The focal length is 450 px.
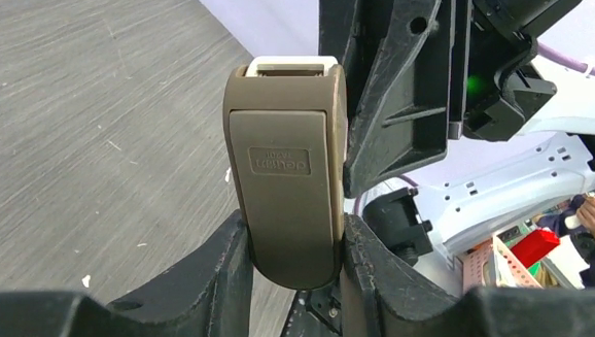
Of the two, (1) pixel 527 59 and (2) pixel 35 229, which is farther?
(2) pixel 35 229

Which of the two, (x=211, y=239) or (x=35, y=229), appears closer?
(x=211, y=239)

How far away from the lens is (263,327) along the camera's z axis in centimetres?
47.1

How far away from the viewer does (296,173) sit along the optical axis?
0.358 feet

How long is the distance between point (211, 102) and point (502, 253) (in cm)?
65.5

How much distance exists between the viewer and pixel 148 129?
0.512 m

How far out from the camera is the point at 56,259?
0.361 metres

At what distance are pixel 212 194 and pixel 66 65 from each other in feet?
0.693

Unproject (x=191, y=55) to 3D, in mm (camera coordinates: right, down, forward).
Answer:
(-155, -167, 655)

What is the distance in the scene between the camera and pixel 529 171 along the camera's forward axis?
0.492 meters

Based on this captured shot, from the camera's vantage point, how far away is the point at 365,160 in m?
0.170

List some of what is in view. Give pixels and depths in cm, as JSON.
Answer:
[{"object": "small tan rounded block", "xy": [285, 169], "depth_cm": 10.9}]

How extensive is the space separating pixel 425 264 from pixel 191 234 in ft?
1.570

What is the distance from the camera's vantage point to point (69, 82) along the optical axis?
0.468 meters

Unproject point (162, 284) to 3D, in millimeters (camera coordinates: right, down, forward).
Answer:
(-26, 22, 84)

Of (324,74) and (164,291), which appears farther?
(324,74)

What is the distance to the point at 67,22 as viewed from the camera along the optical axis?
0.515 meters
